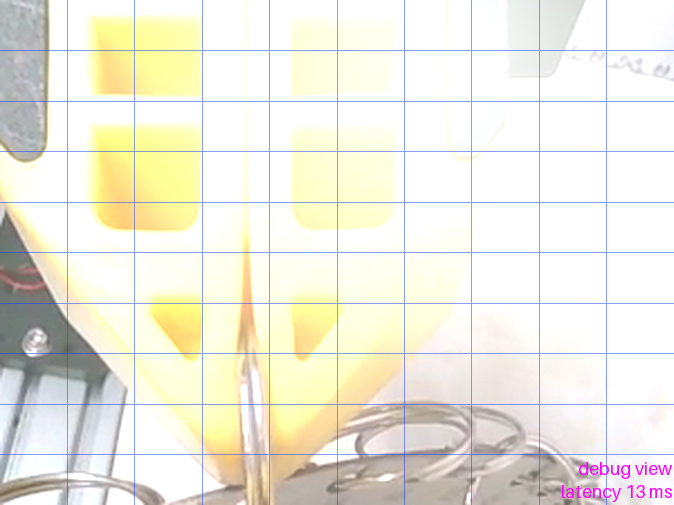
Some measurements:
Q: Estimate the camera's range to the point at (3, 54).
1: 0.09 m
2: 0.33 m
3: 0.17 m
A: 1
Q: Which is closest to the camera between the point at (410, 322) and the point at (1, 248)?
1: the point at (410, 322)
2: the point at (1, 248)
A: 1
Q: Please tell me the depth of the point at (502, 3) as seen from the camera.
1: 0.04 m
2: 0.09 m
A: 2
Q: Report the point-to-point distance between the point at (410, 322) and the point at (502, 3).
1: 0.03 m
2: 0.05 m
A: 1
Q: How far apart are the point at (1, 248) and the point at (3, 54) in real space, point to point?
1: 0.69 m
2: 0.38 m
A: 2
